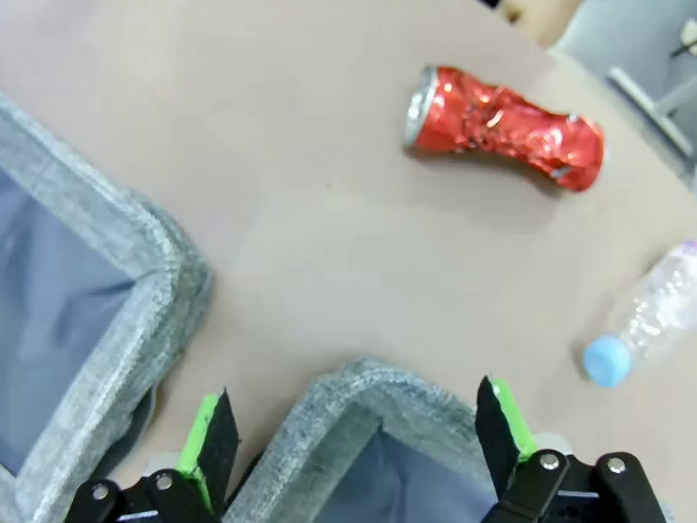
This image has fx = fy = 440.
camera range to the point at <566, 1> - 0.370 meters
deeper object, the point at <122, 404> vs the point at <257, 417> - The point at <257, 417>
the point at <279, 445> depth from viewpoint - 0.182 meters
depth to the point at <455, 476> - 0.238 meters
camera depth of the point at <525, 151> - 0.250 meters
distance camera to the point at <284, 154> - 0.266 meters
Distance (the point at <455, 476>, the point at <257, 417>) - 0.122 meters
